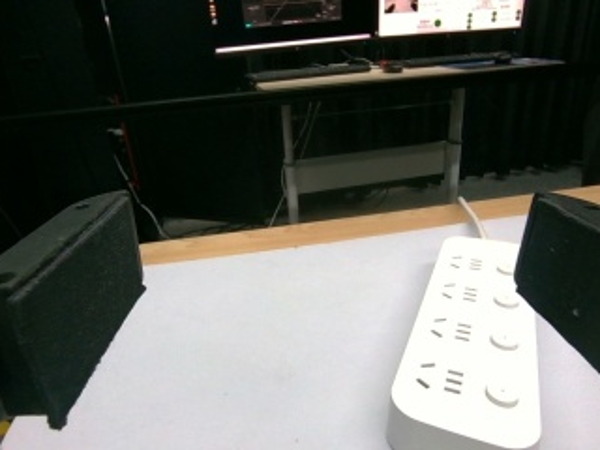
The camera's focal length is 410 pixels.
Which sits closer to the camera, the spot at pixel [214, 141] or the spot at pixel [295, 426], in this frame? The spot at pixel [295, 426]
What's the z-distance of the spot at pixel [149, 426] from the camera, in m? Around 0.24m
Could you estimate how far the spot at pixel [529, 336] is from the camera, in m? Around 0.24m
